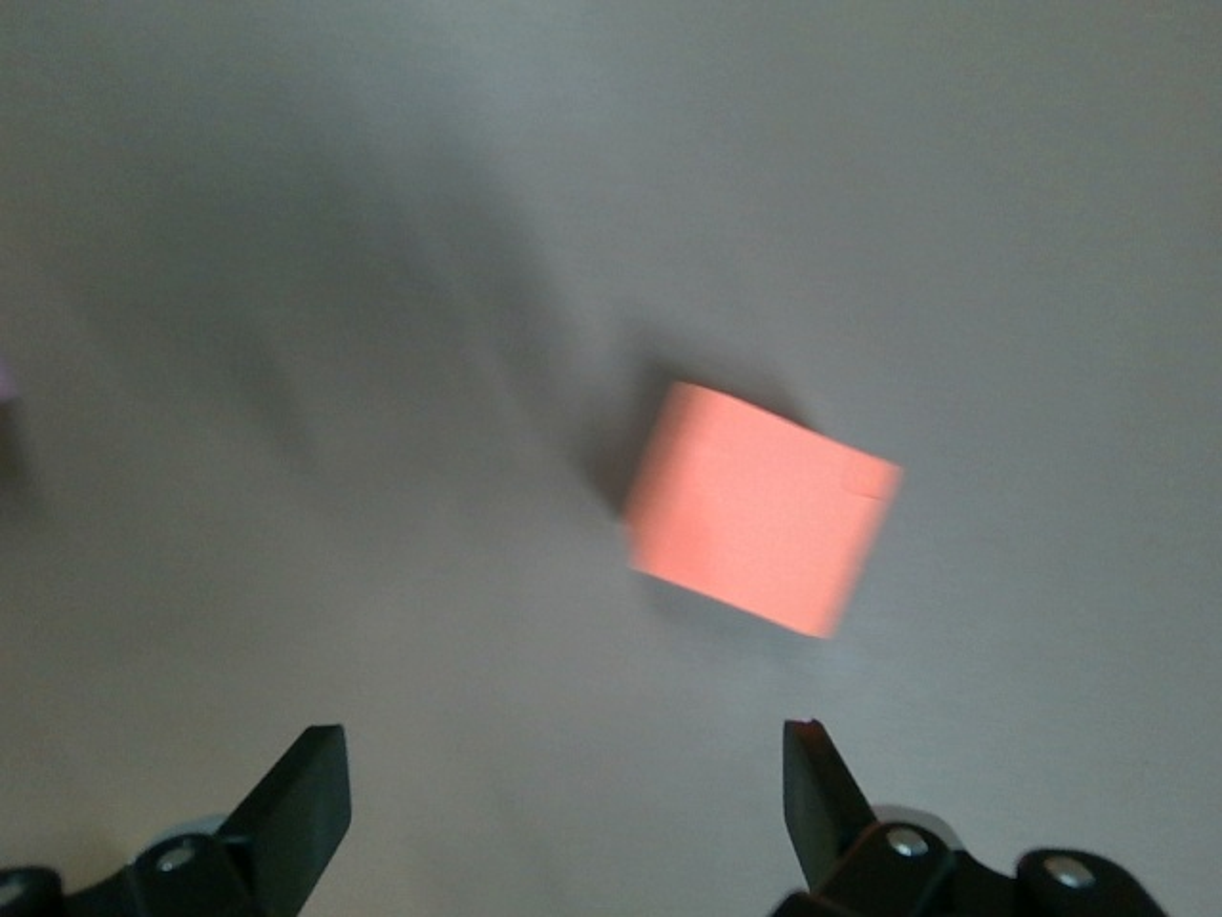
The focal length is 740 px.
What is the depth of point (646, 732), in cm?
29.4
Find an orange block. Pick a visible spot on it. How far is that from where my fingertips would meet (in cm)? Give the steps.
Where the fingertips would meet: pixel (566, 730), depth ≈ 16.4 cm
Orange block: pixel (757, 514), depth ≈ 22.6 cm
Ahead = object depth - fingertip depth = 22.6 - 16.4 = 6.2 cm
Right of the fingertips ≈ 5.4 cm
Down from the fingertips ≈ -4.3 cm
Straight-line distance = √(ahead² + right² + down²) = √(6.2² + 5.4² + (-4.3)²) = 9.3 cm
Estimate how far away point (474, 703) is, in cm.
28.8
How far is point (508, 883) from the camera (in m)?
0.299
